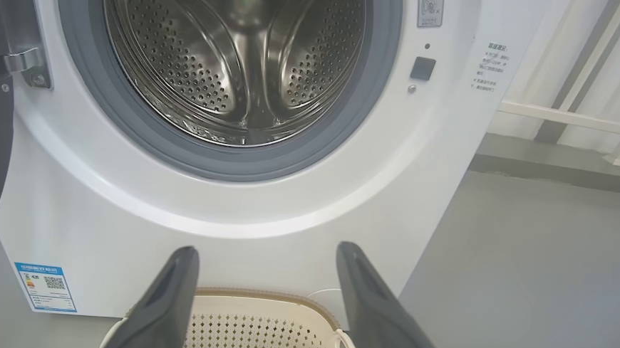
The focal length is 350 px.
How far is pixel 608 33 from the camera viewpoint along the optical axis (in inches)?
45.84

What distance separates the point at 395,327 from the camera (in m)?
0.074

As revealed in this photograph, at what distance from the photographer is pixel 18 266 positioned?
43.8 centimetres

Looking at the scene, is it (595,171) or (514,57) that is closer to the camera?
(514,57)

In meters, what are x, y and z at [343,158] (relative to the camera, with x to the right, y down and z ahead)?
(0.040, -0.017, 0.430)

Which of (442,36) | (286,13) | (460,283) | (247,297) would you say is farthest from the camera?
(460,283)

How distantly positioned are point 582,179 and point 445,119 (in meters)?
1.314

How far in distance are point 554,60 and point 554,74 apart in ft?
0.149

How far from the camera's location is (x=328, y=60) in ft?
2.257

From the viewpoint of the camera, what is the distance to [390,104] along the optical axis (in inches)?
15.77

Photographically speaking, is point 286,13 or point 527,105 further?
point 527,105

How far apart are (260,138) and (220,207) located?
10.4 cm

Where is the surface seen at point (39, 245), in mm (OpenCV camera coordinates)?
(-357, 95, 422)

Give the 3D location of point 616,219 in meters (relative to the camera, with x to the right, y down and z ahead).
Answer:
(1.018, 0.153, 1.217)

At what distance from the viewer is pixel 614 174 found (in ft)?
4.479

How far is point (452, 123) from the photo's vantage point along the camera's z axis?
0.406 m

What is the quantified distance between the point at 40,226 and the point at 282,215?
31.0cm

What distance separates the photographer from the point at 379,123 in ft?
1.349

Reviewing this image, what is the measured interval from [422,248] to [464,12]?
300 mm

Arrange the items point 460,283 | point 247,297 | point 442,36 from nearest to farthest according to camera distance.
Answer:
point 442,36, point 247,297, point 460,283

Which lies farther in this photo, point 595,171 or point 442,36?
point 595,171

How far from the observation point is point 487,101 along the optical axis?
0.399 meters

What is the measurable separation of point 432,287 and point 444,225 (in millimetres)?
258
